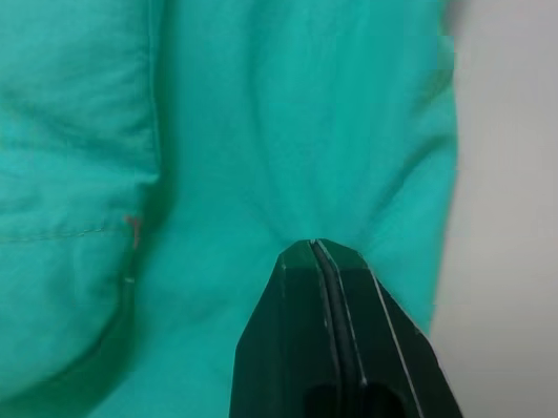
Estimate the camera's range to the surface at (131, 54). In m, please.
~0.094 m
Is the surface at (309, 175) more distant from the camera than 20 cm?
Nope
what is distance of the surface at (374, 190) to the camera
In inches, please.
~3.9 in
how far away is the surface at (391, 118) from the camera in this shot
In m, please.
~0.099 m
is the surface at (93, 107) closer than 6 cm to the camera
Nope
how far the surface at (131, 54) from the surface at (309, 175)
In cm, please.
~5.0 cm
